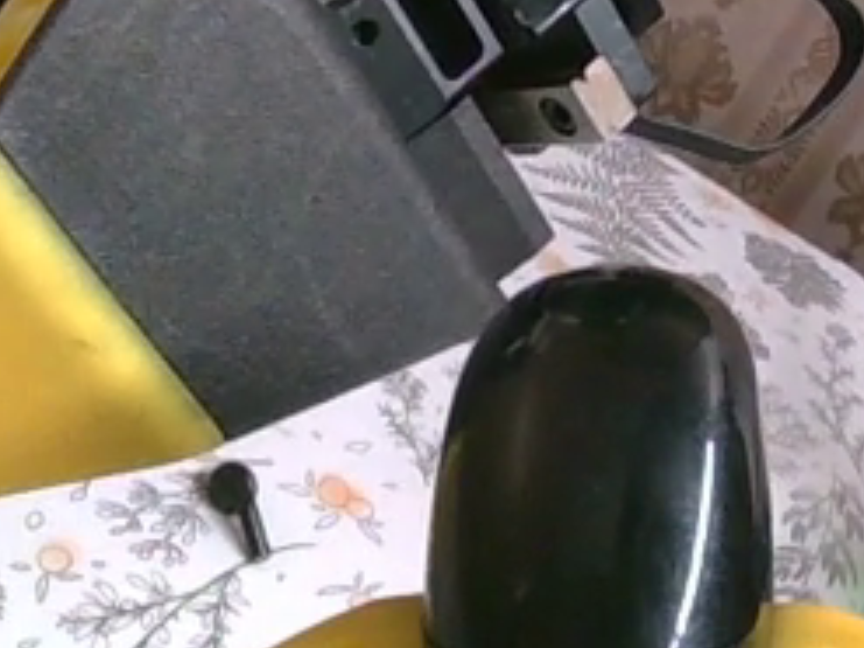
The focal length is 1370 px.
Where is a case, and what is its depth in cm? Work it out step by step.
Location: (596, 534)
Edges: (426, 624), (758, 641)
Size in pixels = sqrt((758 - 426)^2 + (641 - 624)^2) = 332 px
Actual size ≈ 1.9 cm
Distance from the camera = focal length * actual size / size in pixels = 1370 * 1.9 / 332 = 7.8 cm
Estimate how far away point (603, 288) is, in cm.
8.5
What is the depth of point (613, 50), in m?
0.166
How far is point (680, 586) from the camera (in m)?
0.075
